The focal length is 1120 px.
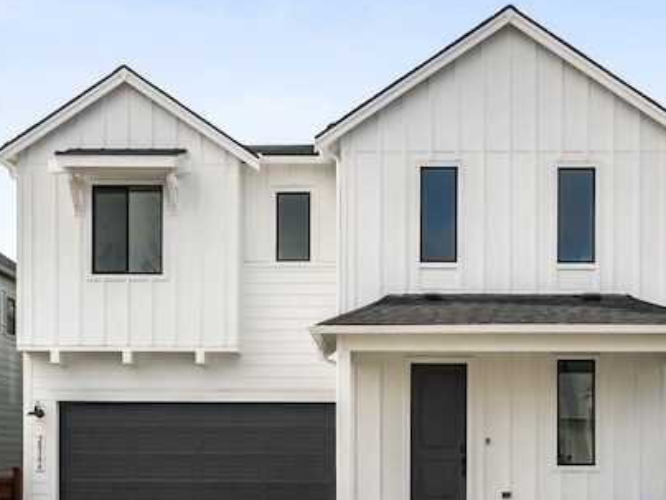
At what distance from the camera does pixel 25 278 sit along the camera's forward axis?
676 inches

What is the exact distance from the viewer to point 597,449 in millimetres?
15755

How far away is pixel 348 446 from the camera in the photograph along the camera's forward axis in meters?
14.4

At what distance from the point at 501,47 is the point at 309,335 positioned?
5.25 m

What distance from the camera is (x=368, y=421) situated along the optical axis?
16.1 meters

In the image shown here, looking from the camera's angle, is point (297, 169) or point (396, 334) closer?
point (396, 334)

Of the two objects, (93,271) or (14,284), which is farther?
(14,284)

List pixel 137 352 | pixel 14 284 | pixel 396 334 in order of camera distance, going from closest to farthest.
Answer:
pixel 396 334 < pixel 137 352 < pixel 14 284

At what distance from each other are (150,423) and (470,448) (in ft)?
16.8

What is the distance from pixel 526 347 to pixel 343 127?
428 centimetres

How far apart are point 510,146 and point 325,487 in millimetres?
5936

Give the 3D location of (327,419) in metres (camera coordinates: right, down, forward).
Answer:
(-0.09, 2.66, 17.45)

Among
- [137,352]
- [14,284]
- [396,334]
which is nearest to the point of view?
[396,334]

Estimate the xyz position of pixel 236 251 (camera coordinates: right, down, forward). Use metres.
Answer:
(-1.47, 0.03, 17.08)

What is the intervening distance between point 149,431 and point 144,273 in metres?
2.53

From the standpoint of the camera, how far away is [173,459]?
17.5 metres

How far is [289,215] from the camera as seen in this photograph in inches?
699

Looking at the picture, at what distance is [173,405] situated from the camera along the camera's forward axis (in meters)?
17.5

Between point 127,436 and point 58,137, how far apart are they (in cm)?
480

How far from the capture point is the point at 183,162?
1708 centimetres

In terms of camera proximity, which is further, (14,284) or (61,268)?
(14,284)

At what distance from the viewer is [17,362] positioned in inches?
1022

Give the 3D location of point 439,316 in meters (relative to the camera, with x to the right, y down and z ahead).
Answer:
(1.42, 0.88, 14.90)
